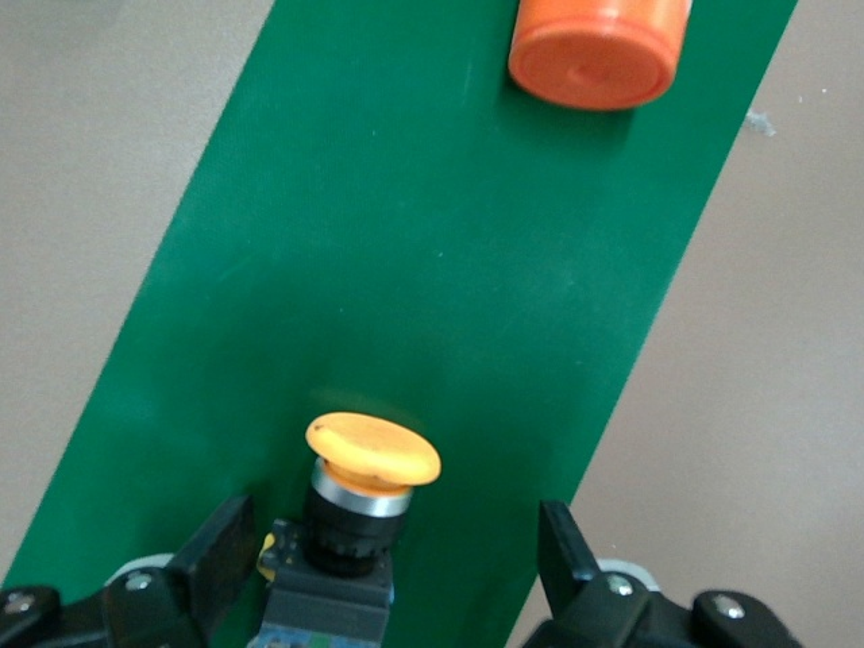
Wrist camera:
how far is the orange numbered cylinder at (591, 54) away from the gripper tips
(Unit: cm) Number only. 14.4
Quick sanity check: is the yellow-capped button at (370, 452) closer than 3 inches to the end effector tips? Yes.
